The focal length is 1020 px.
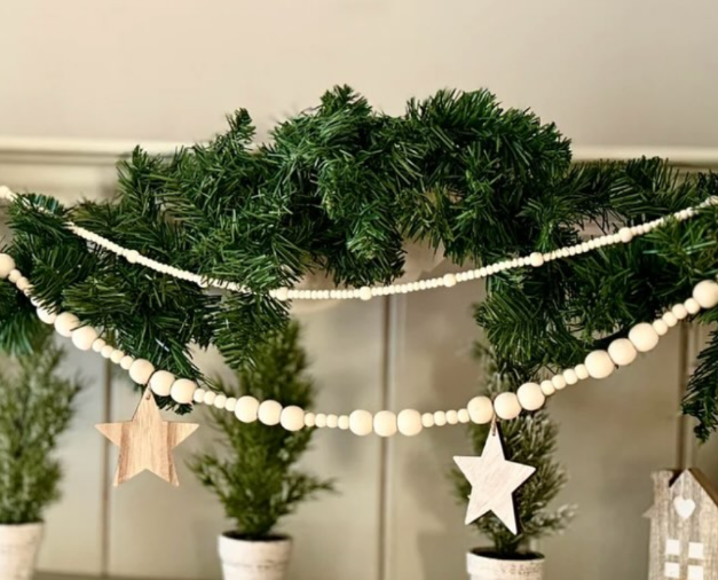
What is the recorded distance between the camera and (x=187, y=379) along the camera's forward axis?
74 cm

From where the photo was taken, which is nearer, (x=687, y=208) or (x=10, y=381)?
(x=687, y=208)

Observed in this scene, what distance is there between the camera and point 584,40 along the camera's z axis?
922 mm

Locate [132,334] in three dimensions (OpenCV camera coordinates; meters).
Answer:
(-0.17, 0.03, 0.75)

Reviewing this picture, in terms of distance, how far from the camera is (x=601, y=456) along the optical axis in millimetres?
895

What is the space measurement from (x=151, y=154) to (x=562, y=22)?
1.27ft

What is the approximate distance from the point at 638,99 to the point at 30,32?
0.58 metres

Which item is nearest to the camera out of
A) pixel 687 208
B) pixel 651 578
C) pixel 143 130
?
pixel 687 208

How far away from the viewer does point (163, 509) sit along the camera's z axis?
3.14 ft

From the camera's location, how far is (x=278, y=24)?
0.95 meters

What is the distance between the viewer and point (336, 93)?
2.33 ft

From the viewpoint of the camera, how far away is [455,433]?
3.00 feet

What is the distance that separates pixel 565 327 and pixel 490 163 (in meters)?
0.13

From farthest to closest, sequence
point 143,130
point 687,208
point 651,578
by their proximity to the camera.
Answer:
1. point 143,130
2. point 651,578
3. point 687,208

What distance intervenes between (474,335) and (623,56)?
28 cm

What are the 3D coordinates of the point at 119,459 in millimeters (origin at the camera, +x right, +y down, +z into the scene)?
(-176, 124, 752)

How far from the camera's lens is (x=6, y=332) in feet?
2.73

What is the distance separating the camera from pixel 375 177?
694mm

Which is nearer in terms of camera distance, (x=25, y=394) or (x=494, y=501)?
(x=494, y=501)

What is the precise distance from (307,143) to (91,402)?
411 mm

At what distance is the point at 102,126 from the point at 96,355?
22cm

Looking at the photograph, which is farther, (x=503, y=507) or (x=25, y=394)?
(x=25, y=394)

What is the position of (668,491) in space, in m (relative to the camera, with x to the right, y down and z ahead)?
(0.25, 0.16, 0.81)
